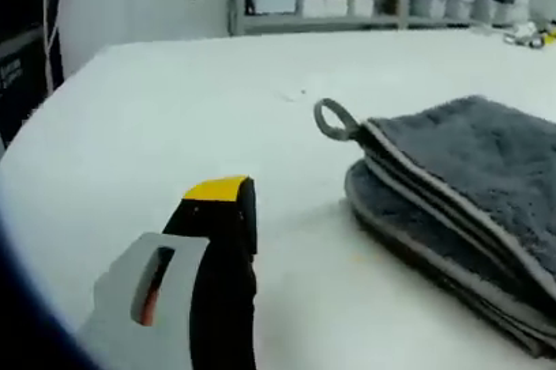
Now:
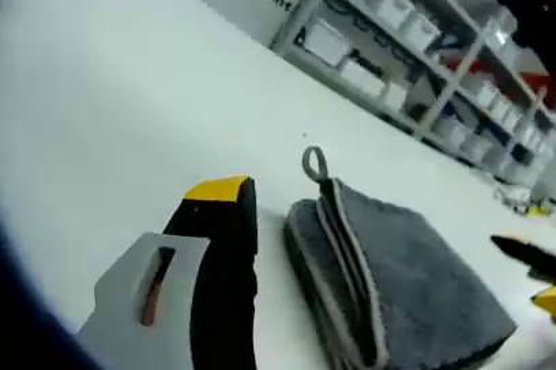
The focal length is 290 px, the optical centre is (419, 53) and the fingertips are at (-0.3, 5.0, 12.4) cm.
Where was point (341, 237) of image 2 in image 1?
[418, 187]
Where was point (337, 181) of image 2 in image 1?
[371, 123]
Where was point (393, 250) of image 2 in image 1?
[480, 160]
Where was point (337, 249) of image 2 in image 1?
[424, 204]
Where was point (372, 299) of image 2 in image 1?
[503, 237]
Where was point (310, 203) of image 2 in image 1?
[359, 168]
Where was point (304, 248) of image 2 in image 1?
[389, 226]
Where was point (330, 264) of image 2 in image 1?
[430, 227]
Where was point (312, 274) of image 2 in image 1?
[418, 252]
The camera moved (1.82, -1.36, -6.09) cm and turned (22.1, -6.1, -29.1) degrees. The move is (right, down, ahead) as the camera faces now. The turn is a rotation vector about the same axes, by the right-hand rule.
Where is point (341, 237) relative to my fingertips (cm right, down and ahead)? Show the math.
In image 1: (418, 187)
Lens distortion: too large to triangulate
Depth by eye ≈ 17.1 cm
Right of the camera ≈ -5.5 cm
Down from the camera ≈ 13.1 cm
From the fingertips = (right, down, depth) − fingertips = (-5.5, 13.1, 17.1) − (-0.3, 5.0, 12.4) = (-5.2, 8.1, 4.7) cm
Would the fingertips close on that exact spot? no
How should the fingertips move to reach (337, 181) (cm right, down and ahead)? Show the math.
In image 1: (371, 123)
Lens distortion: too large to triangulate
Depth by eye ≈ 22.6 cm
Right of the camera ≈ -7.1 cm
Down from the camera ≈ 11.1 cm
From the fingertips = (right, down, depth) − fingertips = (-7.1, 11.1, 22.6) − (-0.3, 5.0, 12.4) = (-6.8, 6.1, 10.2) cm
Would the fingertips close on that exact spot? no
